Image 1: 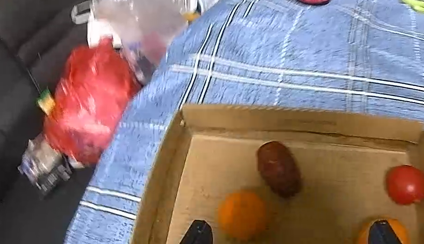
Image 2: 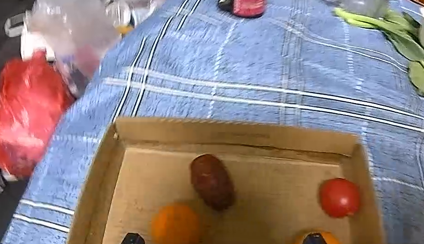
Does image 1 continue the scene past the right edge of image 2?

no

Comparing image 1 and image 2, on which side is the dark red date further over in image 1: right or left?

right

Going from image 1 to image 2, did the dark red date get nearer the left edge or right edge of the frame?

left edge

